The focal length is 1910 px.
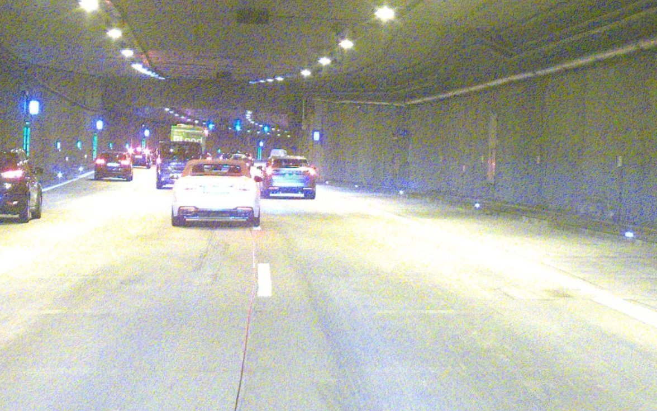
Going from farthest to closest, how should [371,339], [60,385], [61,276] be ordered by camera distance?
[61,276] → [371,339] → [60,385]

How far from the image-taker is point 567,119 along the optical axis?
157 feet

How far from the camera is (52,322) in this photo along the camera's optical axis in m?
17.0

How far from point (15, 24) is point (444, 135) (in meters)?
18.4

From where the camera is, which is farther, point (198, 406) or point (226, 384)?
point (226, 384)

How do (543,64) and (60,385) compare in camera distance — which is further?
(543,64)

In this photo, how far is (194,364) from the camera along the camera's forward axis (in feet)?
45.1

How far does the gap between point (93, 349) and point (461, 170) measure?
5385cm

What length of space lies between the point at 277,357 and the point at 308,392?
6.86ft

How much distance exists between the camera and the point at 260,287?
69.4 ft

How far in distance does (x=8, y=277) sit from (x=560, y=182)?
89.0ft

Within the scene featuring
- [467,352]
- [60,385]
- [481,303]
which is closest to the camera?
[60,385]

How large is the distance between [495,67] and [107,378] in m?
48.6

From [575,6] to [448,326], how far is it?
25.9 m

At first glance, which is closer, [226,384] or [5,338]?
[226,384]

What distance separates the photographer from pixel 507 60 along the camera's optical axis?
58.3m

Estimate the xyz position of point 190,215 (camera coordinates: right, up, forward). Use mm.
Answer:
(-2762, -198, 38292)

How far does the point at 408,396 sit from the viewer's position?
11.9 m

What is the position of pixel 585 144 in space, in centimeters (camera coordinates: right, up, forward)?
(605, 142, 4493)

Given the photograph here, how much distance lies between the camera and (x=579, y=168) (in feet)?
150

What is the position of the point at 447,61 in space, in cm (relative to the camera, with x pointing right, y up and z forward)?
(440, 529, 7054)

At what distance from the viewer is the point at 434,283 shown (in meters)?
22.0

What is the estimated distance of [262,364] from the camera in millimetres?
13750
